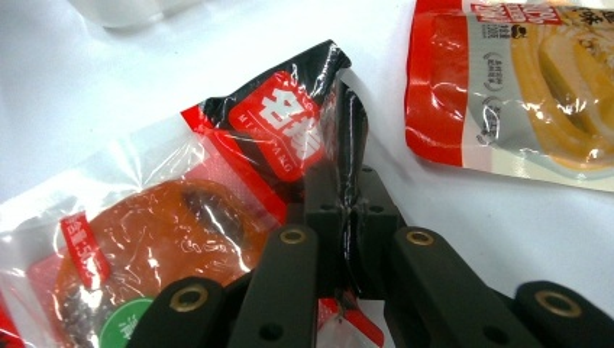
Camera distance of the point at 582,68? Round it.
4 inches
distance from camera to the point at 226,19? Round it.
6 inches
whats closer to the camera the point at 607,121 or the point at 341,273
the point at 341,273
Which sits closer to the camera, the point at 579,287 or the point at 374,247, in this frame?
the point at 374,247
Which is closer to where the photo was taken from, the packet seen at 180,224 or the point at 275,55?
the packet seen at 180,224
